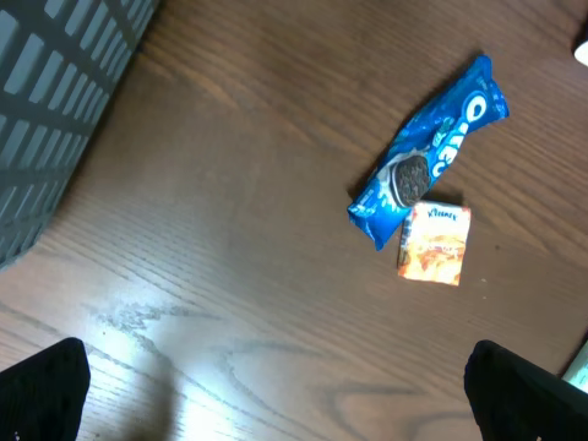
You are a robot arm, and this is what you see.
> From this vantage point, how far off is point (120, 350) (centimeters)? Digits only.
36
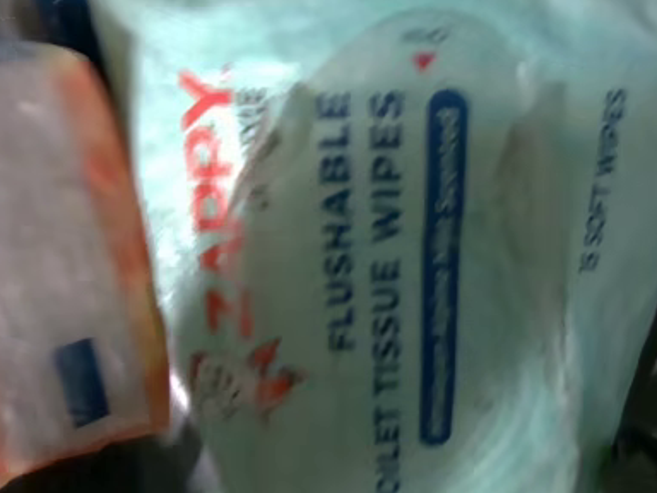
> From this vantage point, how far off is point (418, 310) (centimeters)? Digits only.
7
